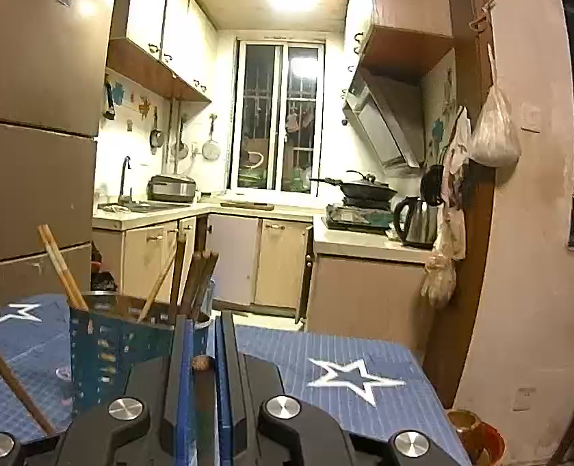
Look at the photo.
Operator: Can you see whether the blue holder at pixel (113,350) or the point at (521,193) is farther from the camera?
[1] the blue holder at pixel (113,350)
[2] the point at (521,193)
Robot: [2]
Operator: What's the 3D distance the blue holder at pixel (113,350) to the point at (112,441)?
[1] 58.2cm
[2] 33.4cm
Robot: [2]
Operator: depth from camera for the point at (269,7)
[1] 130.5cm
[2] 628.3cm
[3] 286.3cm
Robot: [3]
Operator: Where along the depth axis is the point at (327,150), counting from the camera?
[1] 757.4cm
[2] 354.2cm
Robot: [2]
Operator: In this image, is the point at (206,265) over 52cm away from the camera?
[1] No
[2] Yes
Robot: [1]
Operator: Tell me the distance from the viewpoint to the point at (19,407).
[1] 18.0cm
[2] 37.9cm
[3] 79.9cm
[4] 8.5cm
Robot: [2]
